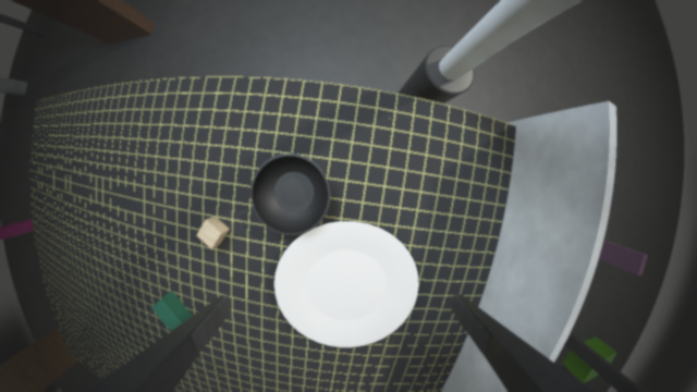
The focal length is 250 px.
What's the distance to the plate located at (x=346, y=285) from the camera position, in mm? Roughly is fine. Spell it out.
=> Four hundred fifteen millimetres.
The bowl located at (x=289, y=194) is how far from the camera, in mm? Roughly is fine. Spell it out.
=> Three hundred ninety-five millimetres.
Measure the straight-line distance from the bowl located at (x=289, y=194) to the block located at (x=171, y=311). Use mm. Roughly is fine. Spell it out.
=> Three hundred forty-five millimetres.
